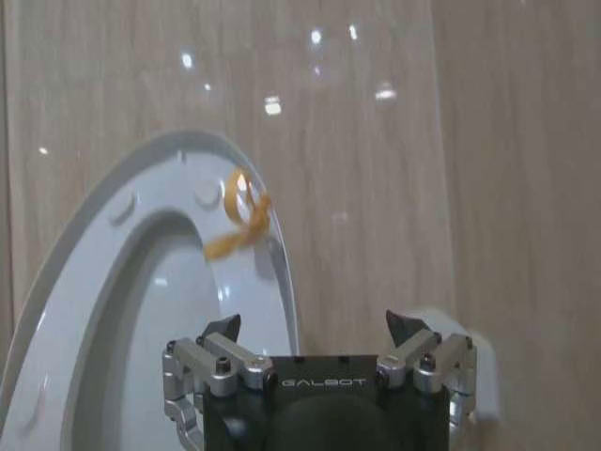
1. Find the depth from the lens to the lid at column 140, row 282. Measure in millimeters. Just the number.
426
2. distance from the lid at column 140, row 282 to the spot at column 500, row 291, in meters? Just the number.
0.541
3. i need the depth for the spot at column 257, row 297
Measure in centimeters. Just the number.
35.9
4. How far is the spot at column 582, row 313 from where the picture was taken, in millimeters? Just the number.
317
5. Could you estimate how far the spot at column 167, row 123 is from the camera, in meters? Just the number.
0.738
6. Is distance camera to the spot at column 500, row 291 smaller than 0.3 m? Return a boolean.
false
